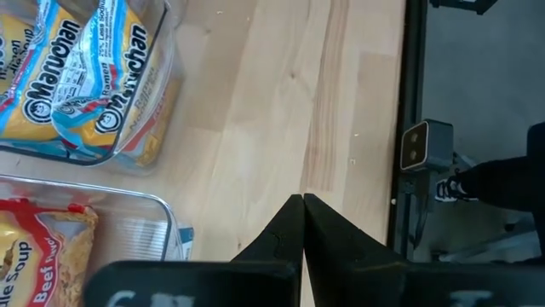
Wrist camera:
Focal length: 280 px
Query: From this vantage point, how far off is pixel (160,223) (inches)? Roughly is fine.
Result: 11 in
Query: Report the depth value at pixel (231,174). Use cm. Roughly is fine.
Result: 29 cm
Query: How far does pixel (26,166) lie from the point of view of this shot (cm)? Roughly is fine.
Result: 29 cm
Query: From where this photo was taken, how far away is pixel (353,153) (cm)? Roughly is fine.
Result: 30 cm
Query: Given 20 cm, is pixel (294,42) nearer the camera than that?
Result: no
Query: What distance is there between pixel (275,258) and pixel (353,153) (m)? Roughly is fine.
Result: 0.26 m
